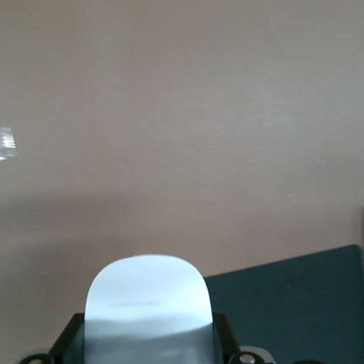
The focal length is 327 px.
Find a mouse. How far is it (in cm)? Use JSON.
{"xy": [143, 319], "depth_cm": 14.0}
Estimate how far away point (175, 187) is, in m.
0.338
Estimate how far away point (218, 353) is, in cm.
12.8
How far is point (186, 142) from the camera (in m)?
0.333
